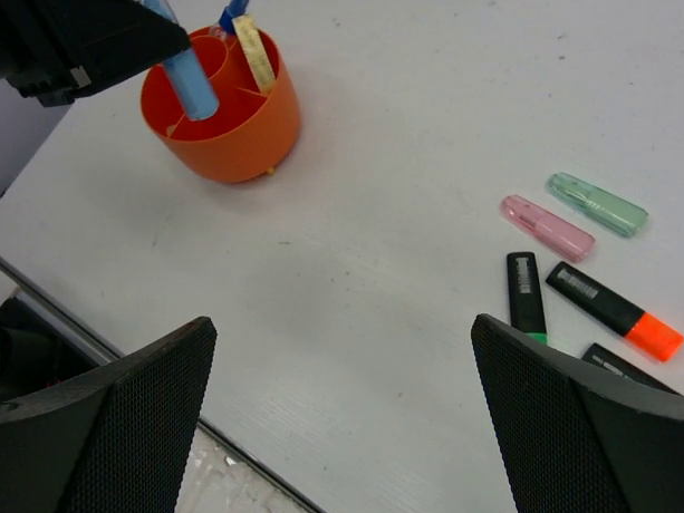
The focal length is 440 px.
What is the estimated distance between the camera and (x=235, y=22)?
402mm

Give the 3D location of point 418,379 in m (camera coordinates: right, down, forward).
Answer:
(0.066, 0.106, 0.376)

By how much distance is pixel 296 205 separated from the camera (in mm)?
469

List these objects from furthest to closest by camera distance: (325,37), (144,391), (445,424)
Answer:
(325,37) > (445,424) > (144,391)

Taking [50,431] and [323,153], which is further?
[323,153]

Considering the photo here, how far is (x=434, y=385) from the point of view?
371 mm

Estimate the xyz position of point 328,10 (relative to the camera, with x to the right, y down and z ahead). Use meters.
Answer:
(-0.017, -0.311, 0.558)

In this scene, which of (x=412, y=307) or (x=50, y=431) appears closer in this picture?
(x=50, y=431)

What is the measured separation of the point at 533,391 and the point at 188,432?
94 millimetres

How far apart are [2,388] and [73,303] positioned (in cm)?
11.6

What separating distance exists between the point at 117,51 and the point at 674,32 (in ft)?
1.630

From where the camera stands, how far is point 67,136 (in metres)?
0.604

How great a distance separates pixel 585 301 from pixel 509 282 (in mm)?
61

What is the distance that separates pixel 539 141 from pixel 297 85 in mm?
282

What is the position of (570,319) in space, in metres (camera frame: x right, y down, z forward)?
(0.191, 0.053, 0.361)

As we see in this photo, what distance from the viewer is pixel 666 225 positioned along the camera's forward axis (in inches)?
14.43

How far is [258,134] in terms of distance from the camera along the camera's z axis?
16.58 inches

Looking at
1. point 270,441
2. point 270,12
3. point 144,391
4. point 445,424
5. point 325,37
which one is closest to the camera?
point 144,391

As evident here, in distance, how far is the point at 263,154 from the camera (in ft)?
1.462

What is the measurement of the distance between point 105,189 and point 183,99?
0.976ft

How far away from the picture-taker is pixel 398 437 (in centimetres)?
36.3

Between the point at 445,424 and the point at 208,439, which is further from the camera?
the point at 208,439

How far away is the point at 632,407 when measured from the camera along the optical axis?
69 millimetres
